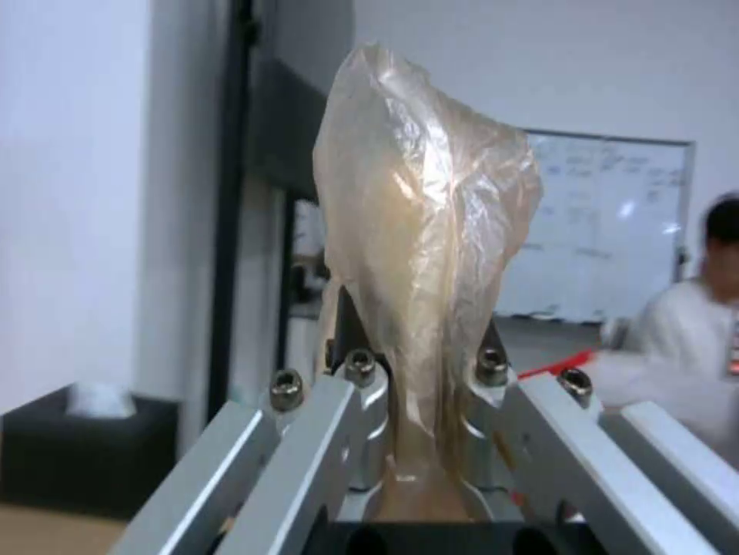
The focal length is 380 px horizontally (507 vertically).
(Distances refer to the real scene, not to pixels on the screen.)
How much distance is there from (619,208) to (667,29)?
96.7 cm

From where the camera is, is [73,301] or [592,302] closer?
[73,301]

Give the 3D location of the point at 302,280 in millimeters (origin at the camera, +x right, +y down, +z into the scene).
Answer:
(-366, 25, 2019)

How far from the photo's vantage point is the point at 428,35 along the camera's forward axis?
265.5cm

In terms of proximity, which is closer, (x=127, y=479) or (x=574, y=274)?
(x=127, y=479)

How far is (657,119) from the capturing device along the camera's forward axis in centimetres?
259.7

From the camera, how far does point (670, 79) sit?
2.58 metres

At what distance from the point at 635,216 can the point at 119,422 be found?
9.910 ft

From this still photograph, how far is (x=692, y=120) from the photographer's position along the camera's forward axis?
258.6cm

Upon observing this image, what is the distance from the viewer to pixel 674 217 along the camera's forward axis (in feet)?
8.45

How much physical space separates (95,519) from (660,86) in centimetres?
337.8

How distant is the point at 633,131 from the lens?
2.61 meters

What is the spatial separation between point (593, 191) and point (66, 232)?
2.83 meters

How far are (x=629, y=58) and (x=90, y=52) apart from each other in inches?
122.08

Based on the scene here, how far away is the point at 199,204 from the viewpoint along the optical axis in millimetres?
821

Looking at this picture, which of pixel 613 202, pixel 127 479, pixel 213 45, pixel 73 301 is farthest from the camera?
pixel 613 202

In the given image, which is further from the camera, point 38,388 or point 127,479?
point 38,388

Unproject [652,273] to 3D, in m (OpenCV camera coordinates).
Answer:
(1.960, -0.006, 2.610)

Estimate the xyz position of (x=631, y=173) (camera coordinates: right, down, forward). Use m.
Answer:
(1.777, -0.515, 2.557)

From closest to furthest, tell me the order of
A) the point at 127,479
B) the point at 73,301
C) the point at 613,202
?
the point at 127,479
the point at 73,301
the point at 613,202

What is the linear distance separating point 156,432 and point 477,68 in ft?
8.72

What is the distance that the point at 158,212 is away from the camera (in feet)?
2.26

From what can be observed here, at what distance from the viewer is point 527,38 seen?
261.6 centimetres
